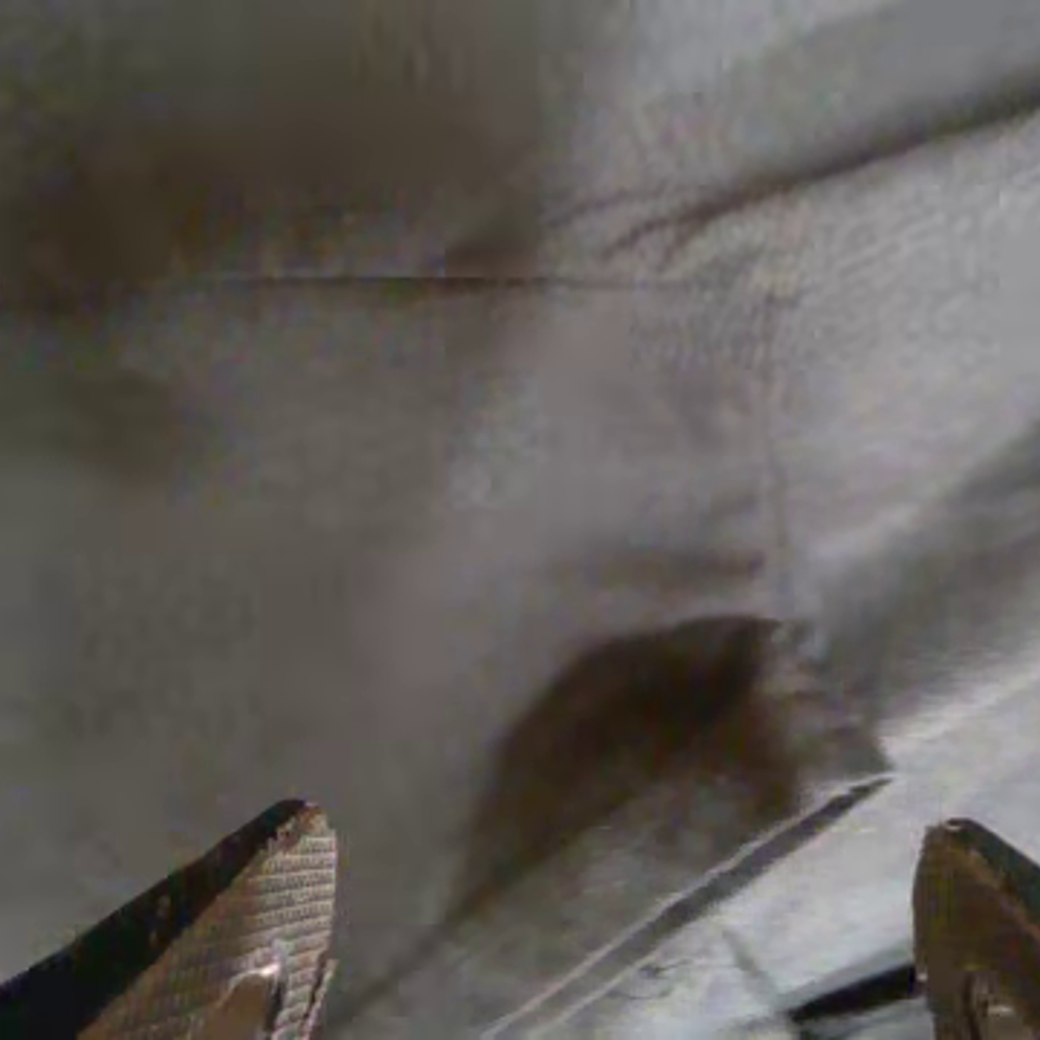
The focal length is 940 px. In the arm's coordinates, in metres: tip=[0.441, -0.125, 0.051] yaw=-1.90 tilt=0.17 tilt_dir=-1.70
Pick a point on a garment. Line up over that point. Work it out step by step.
Garment: pixel (683, 414)
Going straight down, the gripper lands at: (567, 590)
Error right in the picture ≈ 0.018 m
Error up in the picture ≈ 0.027 m
Picture right, in the arm's axes = (cos(yaw), sin(yaw)) = (cos(-1.90), sin(-1.90)) = (-0.323, -0.946)
Picture up, in the arm's axes = (-sin(yaw), cos(yaw)) = (0.946, -0.323)
Move = error right × picture right + error up × picture up = 0.018 × (-0.323, -0.946) + 0.027 × (0.946, -0.323) = (0.020, -0.026) m
Goal = tip + move = (0.441, -0.125) + (0.020, -0.026) = (0.461, -0.151) m
Distance to move = √(0.020² + (-0.026)²) = 0.033 m
Lined up before moving (within 0.02 m)? 0.033 ≥ 0.02, so no
